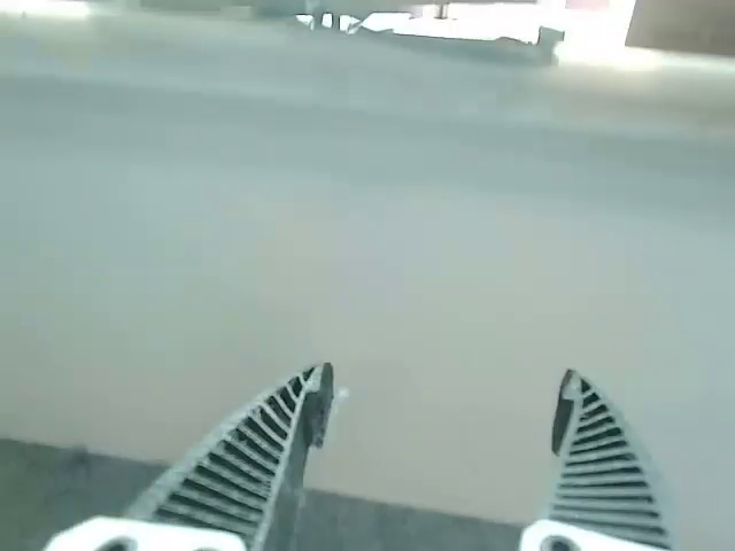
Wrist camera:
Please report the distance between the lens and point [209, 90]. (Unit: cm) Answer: I'd say 22.8 cm.
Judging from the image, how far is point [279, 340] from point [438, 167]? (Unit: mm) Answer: Straight line: 137 mm.
